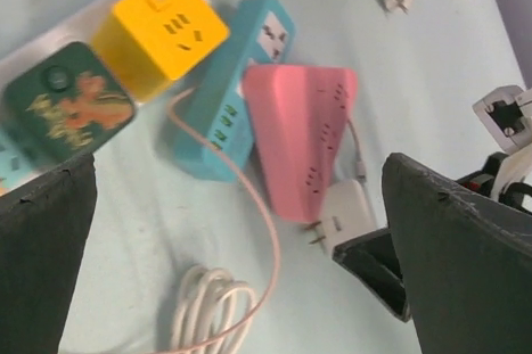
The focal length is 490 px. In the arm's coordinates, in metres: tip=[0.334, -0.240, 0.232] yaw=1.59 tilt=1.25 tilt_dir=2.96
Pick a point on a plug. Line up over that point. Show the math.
Plug: pixel (343, 214)
Where the gripper would land: (71, 224)
Offset right in the picture: about 0.233 m
Offset up in the picture: about 0.017 m
Picture right, in the arm's axes = (cos(yaw), sin(yaw)) = (cos(1.59), sin(1.59)) = (-0.019, 1.000)
Picture up, in the arm's axes = (-sin(yaw), cos(yaw)) = (-1.000, -0.019)
Move = offset right * picture right + offset up * picture up = 0.233 * (-0.019, 1.000) + 0.017 * (-1.000, -0.019) = (-0.021, 0.233) m
Target = tip + move = (0.334, -0.240) + (-0.021, 0.233) = (0.313, -0.007) m
Length of the move = sqrt((-0.021)^2 + 0.233^2) = 0.234 m
Lined up before moving (within 0.02 m)? 0.234 >= 0.02, so no
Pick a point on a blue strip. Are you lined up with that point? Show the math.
Blue strip: pixel (229, 89)
Where the gripper would land: (71, 224)
Offset right in the picture: about 0.096 m
Offset up in the picture: about 0.100 m
Picture right, in the arm's axes = (cos(yaw), sin(yaw)) = (cos(1.59), sin(1.59)) = (-0.019, 1.000)
Picture up, in the arm's axes = (-sin(yaw), cos(yaw)) = (-1.000, -0.019)
Move = offset right * picture right + offset up * picture up = 0.096 * (-0.019, 1.000) + 0.100 * (-1.000, -0.019) = (-0.102, 0.094) m
Target = tip + move = (0.334, -0.240) + (-0.102, 0.094) = (0.232, -0.146) m
Length of the move = sqrt((-0.102)^2 + 0.094^2) = 0.139 m
Lined up (within 0.02 m)? 0.139 >= 0.02, so no
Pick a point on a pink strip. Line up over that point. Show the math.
Pink strip: pixel (301, 134)
Where the gripper would land: (71, 224)
Offset right in the picture: about 0.161 m
Offset up in the picture: about 0.073 m
Picture right, in the arm's axes = (cos(yaw), sin(yaw)) = (cos(1.59), sin(1.59)) = (-0.019, 1.000)
Picture up, in the arm's axes = (-sin(yaw), cos(yaw)) = (-1.000, -0.019)
Move = offset right * picture right + offset up * picture up = 0.161 * (-0.019, 1.000) + 0.073 * (-1.000, -0.019) = (-0.076, 0.160) m
Target = tip + move = (0.334, -0.240) + (-0.076, 0.160) = (0.258, -0.080) m
Length of the move = sqrt((-0.076)^2 + 0.160^2) = 0.177 m
Lined up before moving (within 0.02 m)? 0.177 >= 0.02, so no
